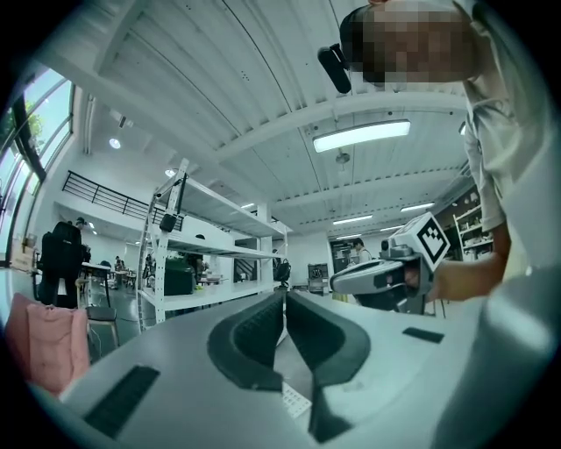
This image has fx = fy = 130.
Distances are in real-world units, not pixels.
### What's the straight distance from pixel (345, 141) over to pixel (223, 145)?
Straight-line distance, pixel (345, 141) to pixel (223, 145): 166 centimeters.

### What depth does the camera see pixel (182, 153) at?
Relative to the camera, pixel (182, 153) sits at a depth of 139 centimeters.

### I'm trying to tell which is farther from the camera, pixel (273, 103) or pixel (223, 145).
Between pixel (223, 145) and pixel (273, 103), the one that lies farther from the camera is pixel (223, 145).

